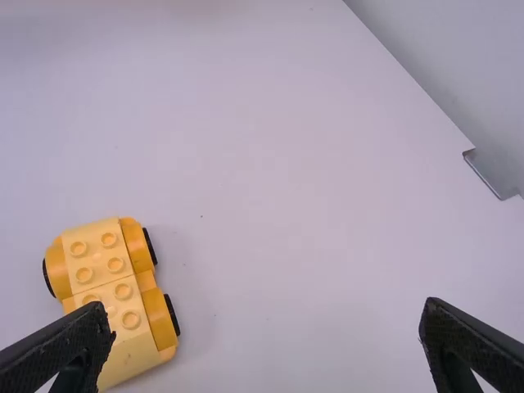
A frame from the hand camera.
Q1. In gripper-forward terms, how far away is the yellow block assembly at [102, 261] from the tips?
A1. Something like 7.5 centimeters.

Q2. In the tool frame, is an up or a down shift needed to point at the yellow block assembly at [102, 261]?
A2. The gripper should go down.

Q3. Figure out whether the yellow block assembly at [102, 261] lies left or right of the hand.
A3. Left, no doubt.

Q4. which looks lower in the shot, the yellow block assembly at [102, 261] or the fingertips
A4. In the shot, the fingertips appear lower than the yellow block assembly at [102, 261].

